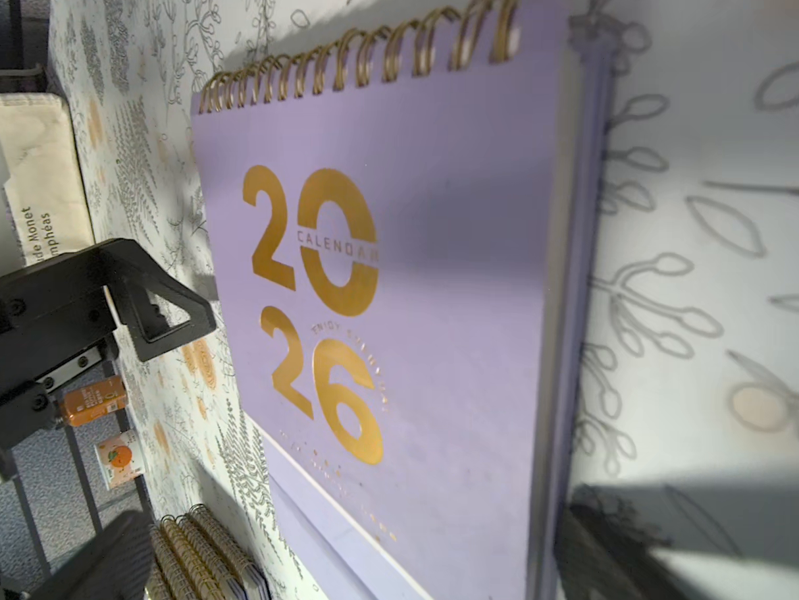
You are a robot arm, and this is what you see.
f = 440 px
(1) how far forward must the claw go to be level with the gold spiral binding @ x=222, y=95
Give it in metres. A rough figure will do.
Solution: approximately 0.10 m
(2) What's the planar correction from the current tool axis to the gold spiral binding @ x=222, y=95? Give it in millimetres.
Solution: 45 mm left, then 74 mm up
